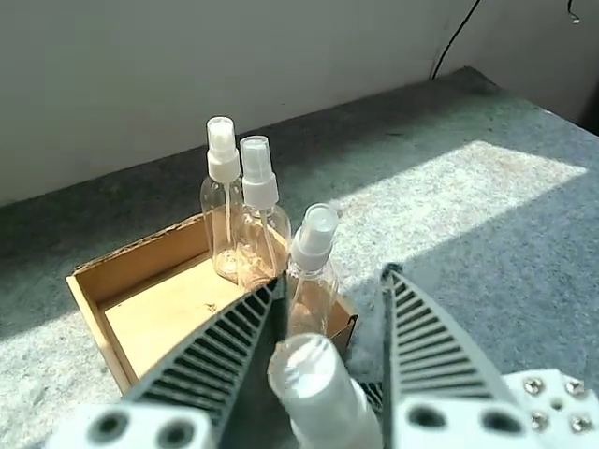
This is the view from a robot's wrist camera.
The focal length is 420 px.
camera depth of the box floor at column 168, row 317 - 33.4 centimetres
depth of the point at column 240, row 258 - 34.3 centimetres
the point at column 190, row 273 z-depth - 36.7 centimetres
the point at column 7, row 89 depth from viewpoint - 36.2 centimetres
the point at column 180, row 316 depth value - 33.6 centimetres
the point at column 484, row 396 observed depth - 8.2 centimetres
